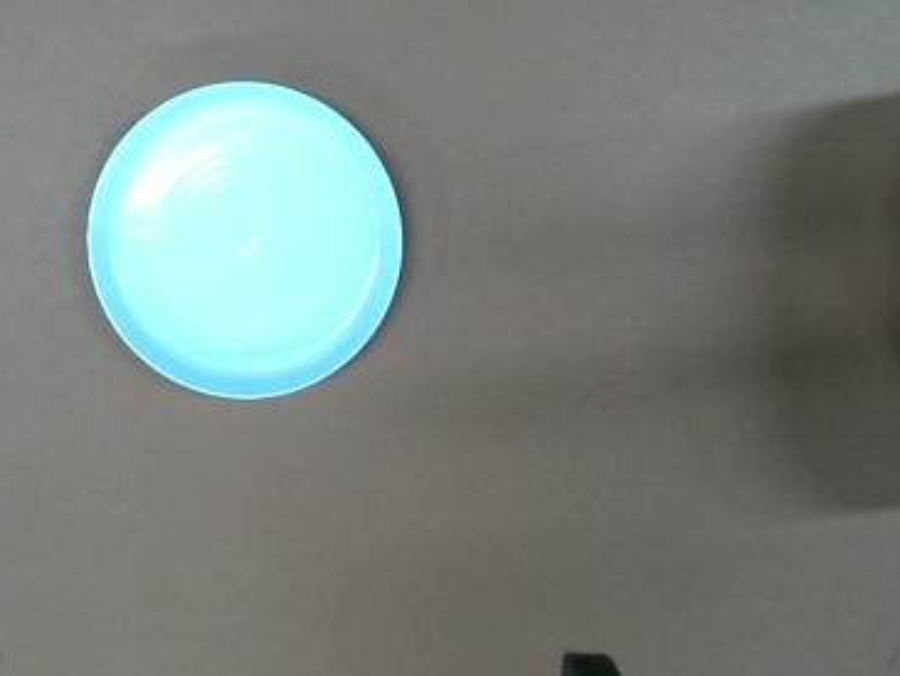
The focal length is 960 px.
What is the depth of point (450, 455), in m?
0.60
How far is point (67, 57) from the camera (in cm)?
56.3
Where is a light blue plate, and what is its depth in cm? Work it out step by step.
Position in the image: (245, 218)
Opposite edges: (244, 82), (244, 398)
Size in pixels = 398 - 82 = 316 px
Actual size ≈ 18.6 cm
Depth = focal length · actual size / size in pixels = 960 · 18.6 / 316 = 56.5 cm
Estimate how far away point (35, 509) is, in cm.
60.5
